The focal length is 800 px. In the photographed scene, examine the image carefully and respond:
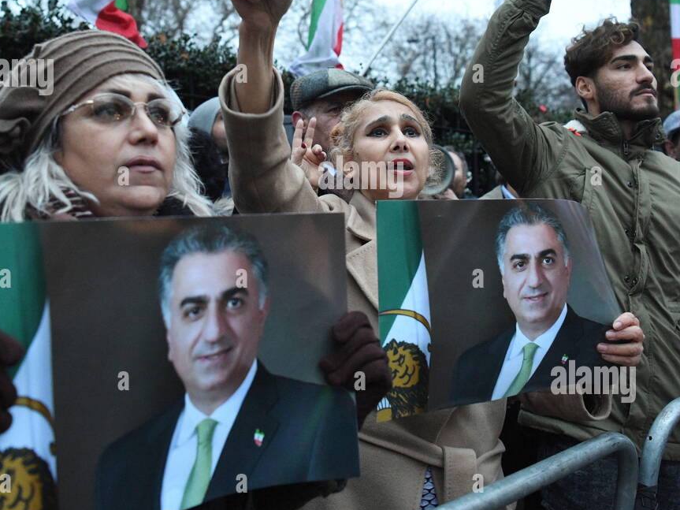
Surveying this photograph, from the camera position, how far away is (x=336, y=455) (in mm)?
1459

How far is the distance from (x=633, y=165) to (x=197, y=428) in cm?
202

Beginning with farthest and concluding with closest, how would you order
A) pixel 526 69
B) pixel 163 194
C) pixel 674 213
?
pixel 526 69 > pixel 674 213 > pixel 163 194

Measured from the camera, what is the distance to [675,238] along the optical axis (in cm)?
269

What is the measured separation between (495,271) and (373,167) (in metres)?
0.55

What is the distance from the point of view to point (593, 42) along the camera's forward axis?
116 inches

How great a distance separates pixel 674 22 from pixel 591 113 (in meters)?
5.22

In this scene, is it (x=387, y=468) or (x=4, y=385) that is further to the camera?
(x=387, y=468)

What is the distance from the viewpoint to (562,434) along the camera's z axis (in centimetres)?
243

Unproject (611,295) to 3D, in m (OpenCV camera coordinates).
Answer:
(0.68, 0.10, 1.97)

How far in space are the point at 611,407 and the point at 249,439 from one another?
4.10 feet

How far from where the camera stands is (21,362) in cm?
120

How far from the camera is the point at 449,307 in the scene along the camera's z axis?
1719mm

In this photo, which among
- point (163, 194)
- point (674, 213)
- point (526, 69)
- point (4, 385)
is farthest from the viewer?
point (526, 69)

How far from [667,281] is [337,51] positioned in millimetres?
4025

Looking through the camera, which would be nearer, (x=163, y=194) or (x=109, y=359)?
(x=109, y=359)

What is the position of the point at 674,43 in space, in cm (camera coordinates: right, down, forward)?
(316, -200, 736)

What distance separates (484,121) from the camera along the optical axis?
2492mm

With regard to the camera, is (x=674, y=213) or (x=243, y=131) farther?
(x=674, y=213)

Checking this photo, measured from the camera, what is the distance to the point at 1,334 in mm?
1177

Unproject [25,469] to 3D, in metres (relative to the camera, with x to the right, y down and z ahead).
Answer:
(-0.46, 0.31, 1.20)

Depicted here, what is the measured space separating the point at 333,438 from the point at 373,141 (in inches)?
40.1

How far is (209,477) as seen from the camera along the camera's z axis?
4.42 ft
